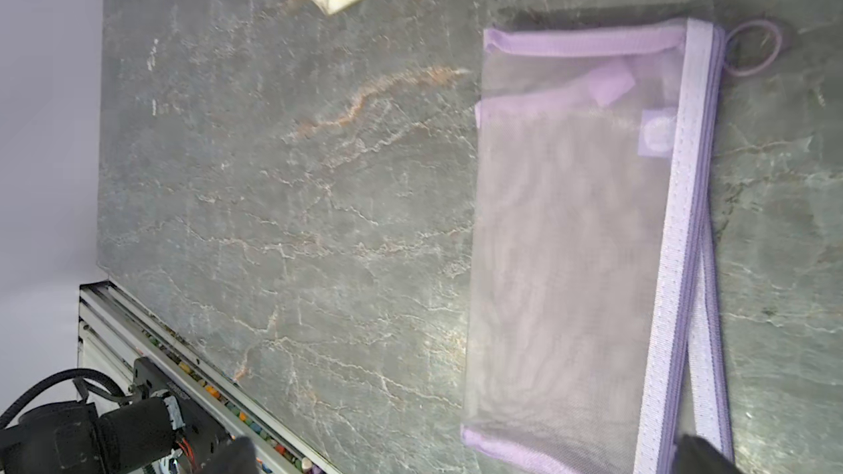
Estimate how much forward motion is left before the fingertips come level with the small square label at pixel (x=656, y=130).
14.5 cm.
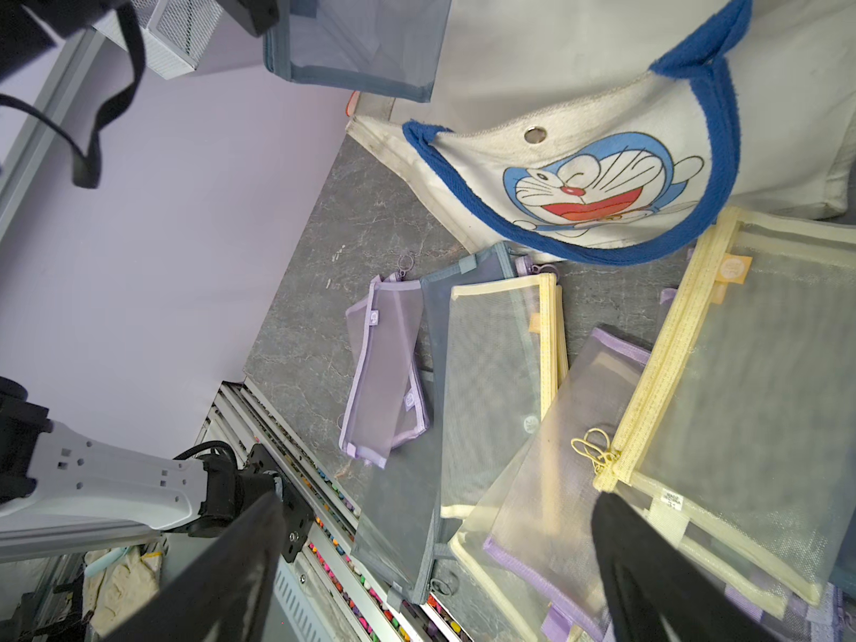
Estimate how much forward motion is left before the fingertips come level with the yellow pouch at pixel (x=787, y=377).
13.3 cm.
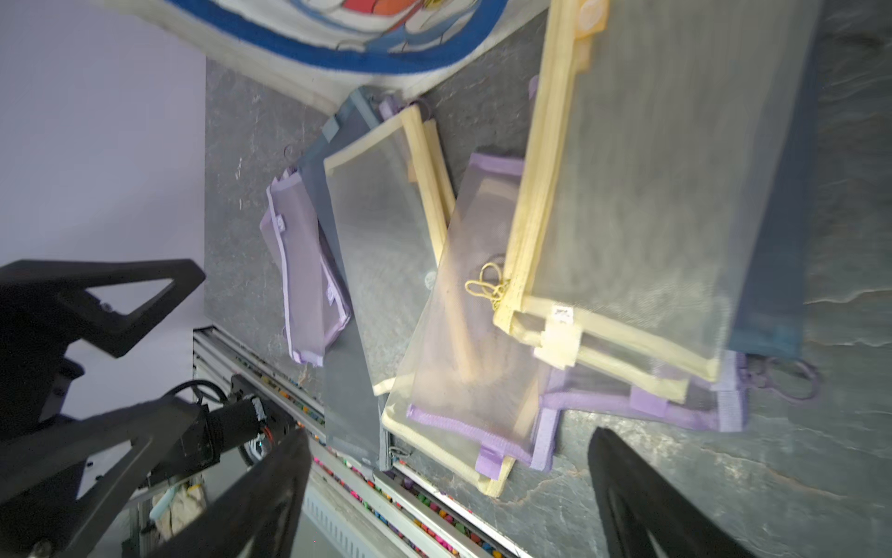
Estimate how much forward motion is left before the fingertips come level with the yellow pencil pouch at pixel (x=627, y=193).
11.4 cm.
